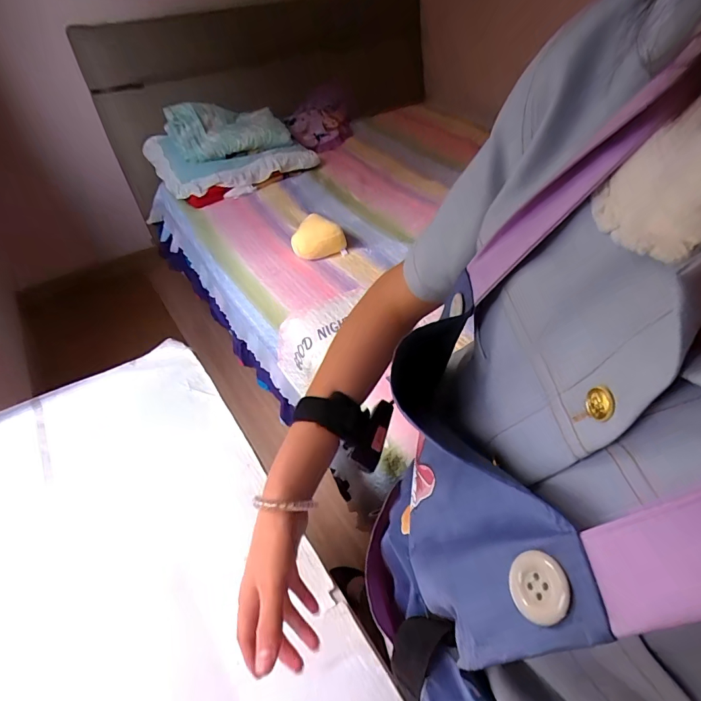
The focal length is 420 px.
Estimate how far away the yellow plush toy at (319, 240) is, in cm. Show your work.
Edge pixels: (290, 239), (346, 239)
Real size ≈ 21.2 cm
Apparent size = 346 − 290 = 56 px
Depth = focal length × real size / apparent size = 420 × 21.2 / 56 = 159.0 cm
